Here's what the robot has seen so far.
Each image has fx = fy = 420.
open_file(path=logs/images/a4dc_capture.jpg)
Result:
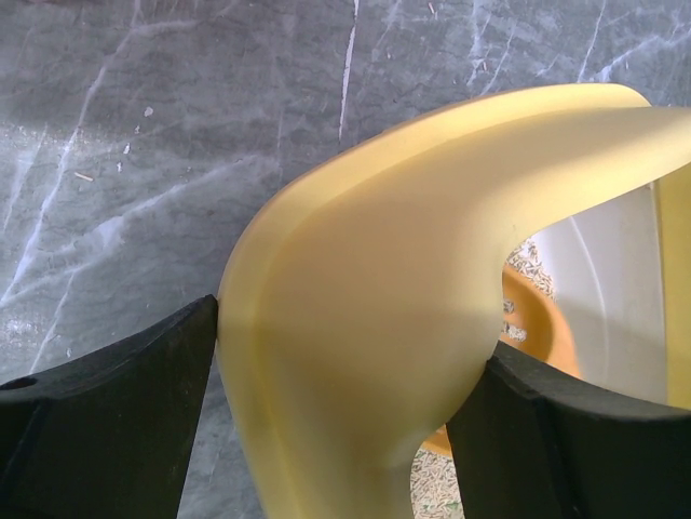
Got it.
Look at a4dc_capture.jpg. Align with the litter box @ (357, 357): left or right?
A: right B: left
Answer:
A
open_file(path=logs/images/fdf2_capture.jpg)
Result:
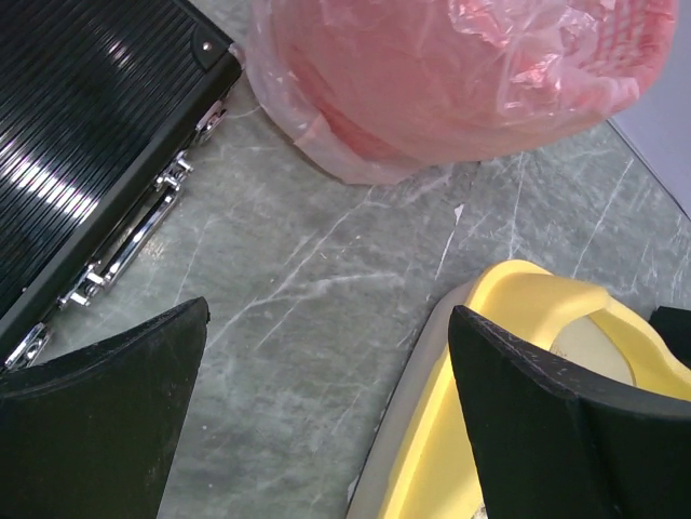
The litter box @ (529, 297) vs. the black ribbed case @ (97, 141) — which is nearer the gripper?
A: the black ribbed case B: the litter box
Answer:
A
